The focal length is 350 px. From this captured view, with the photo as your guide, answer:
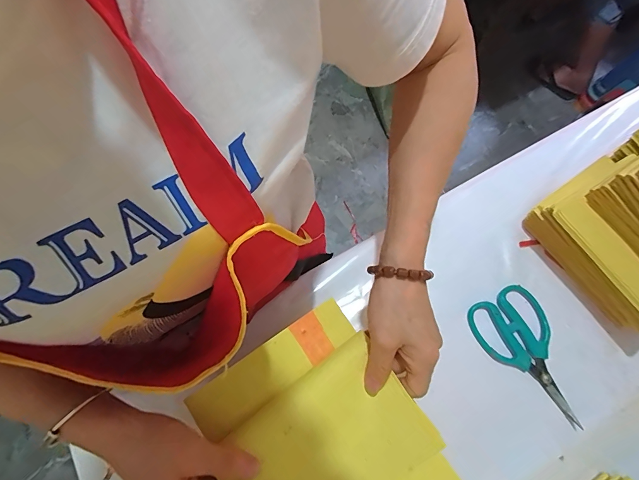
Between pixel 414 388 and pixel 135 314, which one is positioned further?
pixel 414 388

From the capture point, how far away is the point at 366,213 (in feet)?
4.601

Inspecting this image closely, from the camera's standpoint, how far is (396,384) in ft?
0.986

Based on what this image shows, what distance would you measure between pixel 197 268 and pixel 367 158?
135.6 cm

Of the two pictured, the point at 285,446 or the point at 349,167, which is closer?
the point at 285,446

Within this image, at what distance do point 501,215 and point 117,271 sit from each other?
0.441 metres

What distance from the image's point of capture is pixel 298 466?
28.3cm

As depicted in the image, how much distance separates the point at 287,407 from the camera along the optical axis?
0.945ft

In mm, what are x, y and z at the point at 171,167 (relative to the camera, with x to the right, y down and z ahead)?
(-68, -34, 163)

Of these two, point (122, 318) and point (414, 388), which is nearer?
point (122, 318)

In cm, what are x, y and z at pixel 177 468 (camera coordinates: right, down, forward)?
(-9.9, 16.0, 24.8)

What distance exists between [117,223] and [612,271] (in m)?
0.444

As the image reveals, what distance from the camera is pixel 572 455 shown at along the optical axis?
372mm

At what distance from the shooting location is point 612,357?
0.401 meters

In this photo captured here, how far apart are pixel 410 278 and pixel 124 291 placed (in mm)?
195

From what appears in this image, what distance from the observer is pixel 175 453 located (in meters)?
0.253

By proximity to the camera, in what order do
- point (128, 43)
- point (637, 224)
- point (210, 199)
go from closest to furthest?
1. point (128, 43)
2. point (210, 199)
3. point (637, 224)

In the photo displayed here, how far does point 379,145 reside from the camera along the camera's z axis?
4.967 ft

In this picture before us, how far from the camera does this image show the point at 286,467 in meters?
0.282

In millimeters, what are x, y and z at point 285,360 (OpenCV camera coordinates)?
(-31, 110, 324)

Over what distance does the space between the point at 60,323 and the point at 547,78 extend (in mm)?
2003

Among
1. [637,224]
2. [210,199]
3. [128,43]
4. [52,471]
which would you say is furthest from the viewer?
[52,471]

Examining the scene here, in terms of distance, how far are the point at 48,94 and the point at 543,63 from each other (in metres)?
1.985
